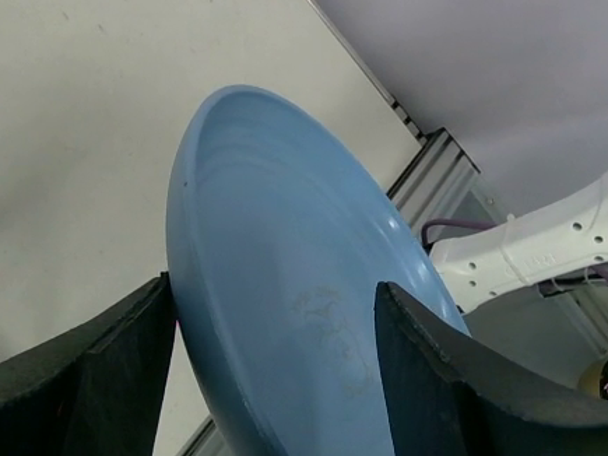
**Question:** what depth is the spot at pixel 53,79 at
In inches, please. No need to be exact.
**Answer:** 22 inches

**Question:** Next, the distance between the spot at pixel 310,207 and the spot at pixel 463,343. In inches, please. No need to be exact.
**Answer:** 6 inches

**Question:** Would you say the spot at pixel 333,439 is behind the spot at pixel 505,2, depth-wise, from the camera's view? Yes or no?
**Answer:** No

